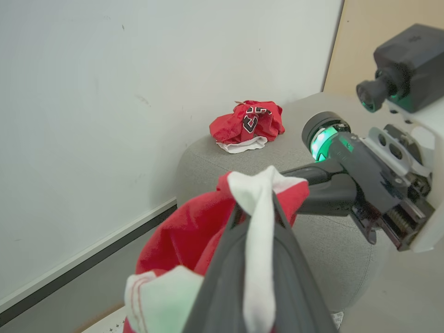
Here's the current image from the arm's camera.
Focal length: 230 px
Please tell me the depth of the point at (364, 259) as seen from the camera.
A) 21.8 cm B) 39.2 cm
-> B
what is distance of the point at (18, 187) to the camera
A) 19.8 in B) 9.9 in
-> A
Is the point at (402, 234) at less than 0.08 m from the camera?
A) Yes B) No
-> B
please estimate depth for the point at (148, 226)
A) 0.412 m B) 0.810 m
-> B
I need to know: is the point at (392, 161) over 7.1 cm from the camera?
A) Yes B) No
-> A
